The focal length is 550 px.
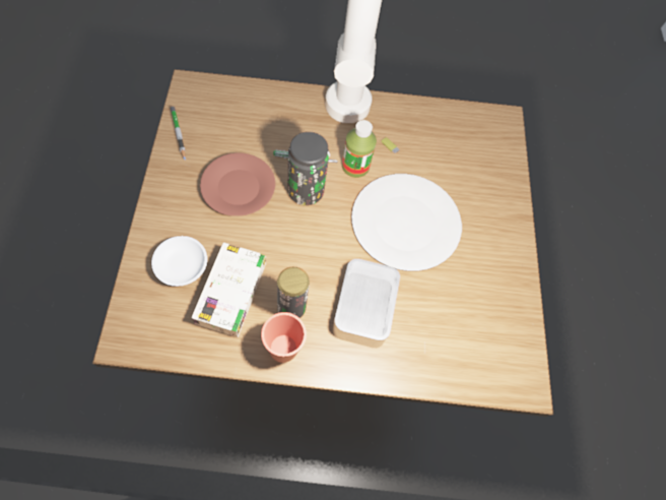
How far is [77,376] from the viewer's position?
1591mm

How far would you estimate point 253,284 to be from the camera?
3.247 ft

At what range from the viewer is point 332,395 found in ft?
5.370

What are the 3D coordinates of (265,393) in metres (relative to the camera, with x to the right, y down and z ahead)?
(-0.200, 0.425, 1.621)

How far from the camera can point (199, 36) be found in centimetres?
221.3

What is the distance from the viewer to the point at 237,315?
0.961m

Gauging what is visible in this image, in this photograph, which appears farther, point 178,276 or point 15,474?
point 178,276

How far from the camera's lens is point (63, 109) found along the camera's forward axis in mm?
1999

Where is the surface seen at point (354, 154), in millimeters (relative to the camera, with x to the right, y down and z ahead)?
(43, -187, 1082)

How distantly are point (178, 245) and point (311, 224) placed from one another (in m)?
0.263

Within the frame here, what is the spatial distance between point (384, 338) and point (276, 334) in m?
0.190

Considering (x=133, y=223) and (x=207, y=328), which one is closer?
(x=207, y=328)

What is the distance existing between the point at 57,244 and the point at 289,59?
113.6 centimetres

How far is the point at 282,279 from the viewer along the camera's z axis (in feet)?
2.932

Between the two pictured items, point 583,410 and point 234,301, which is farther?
point 583,410

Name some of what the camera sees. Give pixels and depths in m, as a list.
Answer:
- bin (367, 303): 1.030 m
- bottle (358, 150): 1.069 m
- can (292, 291): 0.887 m
- bowl (179, 260): 1.032 m

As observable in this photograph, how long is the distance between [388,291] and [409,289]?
0.042 meters

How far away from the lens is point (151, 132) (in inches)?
78.23
